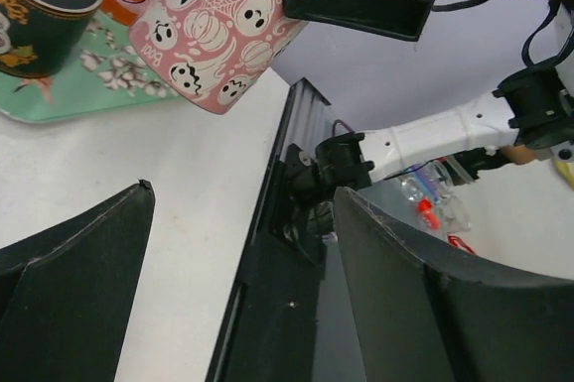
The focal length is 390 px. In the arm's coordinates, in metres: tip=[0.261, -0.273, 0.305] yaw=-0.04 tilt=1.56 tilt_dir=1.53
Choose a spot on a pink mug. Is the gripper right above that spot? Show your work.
Pink mug: at (211, 30)
Where the gripper would land: (24, 328)
Gap right in the picture ~ -0.012 m, after correcting for the viewing angle (in raw pixels, the point is right of the landing spot)
Gap up in the picture ~ 0.117 m
Picture right, in the arm's axes = (cos(yaw), sin(yaw)) = (cos(-0.04), sin(-0.04)) = (0.999, -0.040)
Picture up, in the arm's axes = (-sin(yaw), cos(yaw)) = (0.040, 0.999)
Move = gap right * picture right + gap up * picture up = -0.012 * (0.999, -0.040) + 0.117 * (0.040, 0.999) = (-0.007, 0.117) m
Target = tip + move = (0.261, -0.273) + (-0.007, 0.117) = (0.254, -0.156) m
Distance to move = sqrt((-0.007)**2 + 0.117**2) = 0.117 m
Lined up (within 0.02 m)? 0.117 >= 0.02, so no
